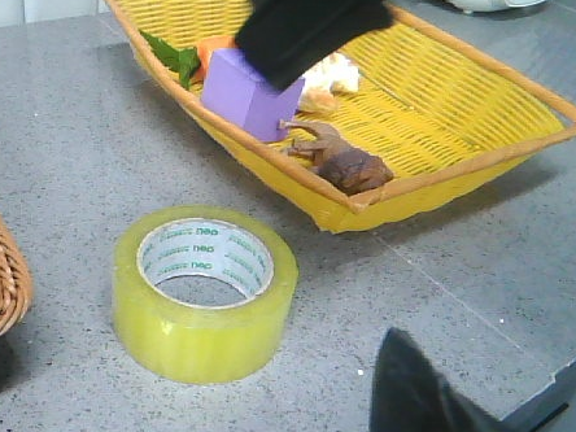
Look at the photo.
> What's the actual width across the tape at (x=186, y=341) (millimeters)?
That'd be about 101 millimeters.
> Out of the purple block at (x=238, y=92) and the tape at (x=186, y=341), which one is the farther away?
The purple block is the farther one.
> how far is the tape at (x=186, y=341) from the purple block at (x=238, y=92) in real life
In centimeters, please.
The distance is about 25.9 centimeters.
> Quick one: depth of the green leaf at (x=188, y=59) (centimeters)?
Roughly 59.0 centimeters.
